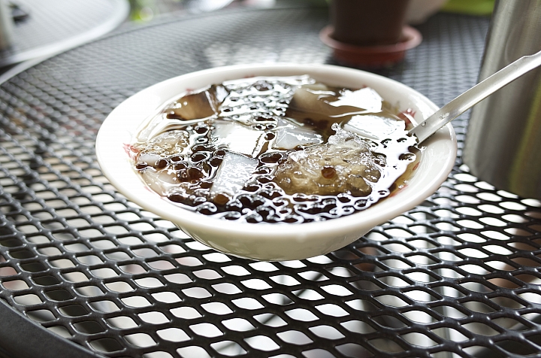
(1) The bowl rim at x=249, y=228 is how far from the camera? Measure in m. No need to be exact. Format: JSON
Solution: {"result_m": 0.29}
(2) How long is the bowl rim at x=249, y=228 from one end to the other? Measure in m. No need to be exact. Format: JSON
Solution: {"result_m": 0.16}
